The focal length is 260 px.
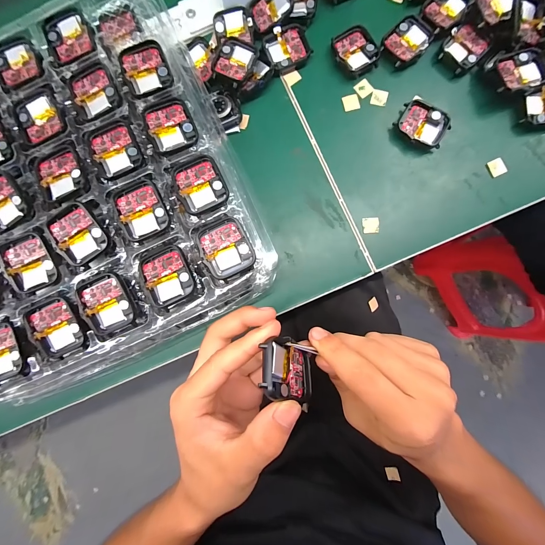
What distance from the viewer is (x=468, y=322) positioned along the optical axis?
836 mm

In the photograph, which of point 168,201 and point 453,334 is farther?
point 453,334

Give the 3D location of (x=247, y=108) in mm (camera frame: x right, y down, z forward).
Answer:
(-26, -169, 268)

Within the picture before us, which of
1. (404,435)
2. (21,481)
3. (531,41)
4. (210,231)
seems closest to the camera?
(404,435)

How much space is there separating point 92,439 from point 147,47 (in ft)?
4.167

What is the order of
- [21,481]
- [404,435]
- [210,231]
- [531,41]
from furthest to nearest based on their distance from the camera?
1. [21,481]
2. [531,41]
3. [210,231]
4. [404,435]

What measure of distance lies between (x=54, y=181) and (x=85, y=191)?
0.099 feet

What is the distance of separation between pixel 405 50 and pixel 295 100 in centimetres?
11.5

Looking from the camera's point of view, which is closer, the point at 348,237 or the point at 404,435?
the point at 404,435

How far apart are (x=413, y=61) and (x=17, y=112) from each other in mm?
366

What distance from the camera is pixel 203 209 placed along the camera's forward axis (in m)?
0.209

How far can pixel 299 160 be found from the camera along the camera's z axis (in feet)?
0.869

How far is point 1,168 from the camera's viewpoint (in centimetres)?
20.7

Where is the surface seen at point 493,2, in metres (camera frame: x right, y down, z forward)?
(0.207, -0.253, 0.247)

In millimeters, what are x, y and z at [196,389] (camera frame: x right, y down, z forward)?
(-49, 76, 168)

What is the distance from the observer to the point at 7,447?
915 millimetres

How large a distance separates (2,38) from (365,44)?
0.326 meters

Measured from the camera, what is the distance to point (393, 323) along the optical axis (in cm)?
36.8

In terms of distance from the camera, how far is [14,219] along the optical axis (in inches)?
8.15

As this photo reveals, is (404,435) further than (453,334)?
No

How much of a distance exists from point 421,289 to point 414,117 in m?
0.865

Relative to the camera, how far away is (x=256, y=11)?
0.872 ft

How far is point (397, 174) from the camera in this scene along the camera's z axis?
26.2 cm
